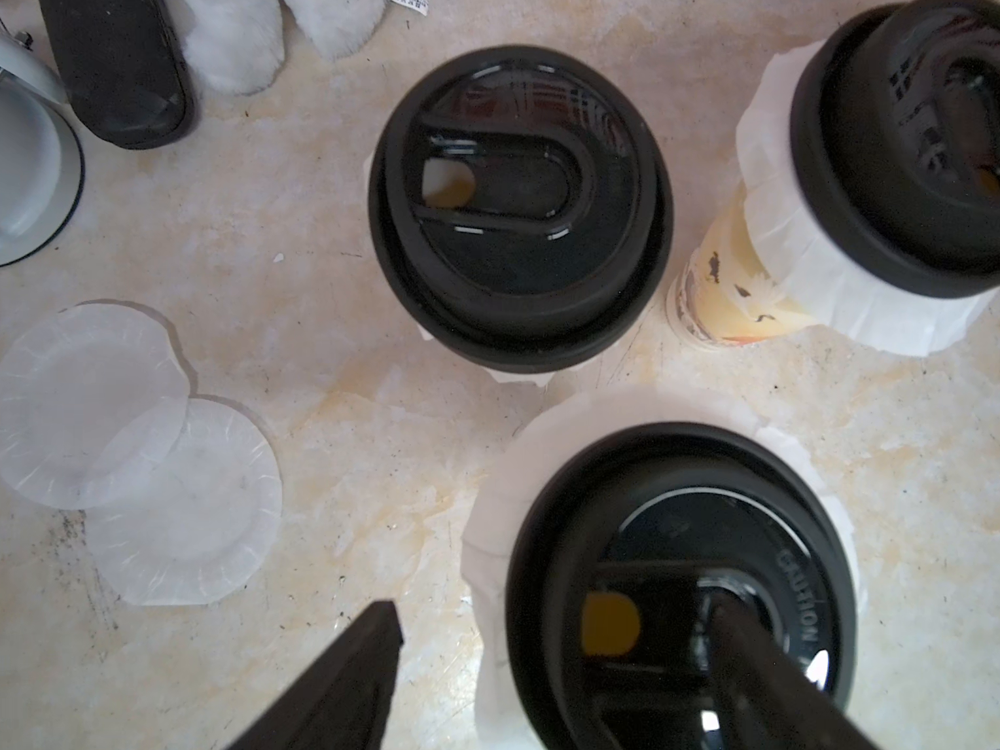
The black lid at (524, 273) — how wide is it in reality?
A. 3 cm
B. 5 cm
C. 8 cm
C. 8 cm
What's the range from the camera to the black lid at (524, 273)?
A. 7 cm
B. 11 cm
B. 11 cm
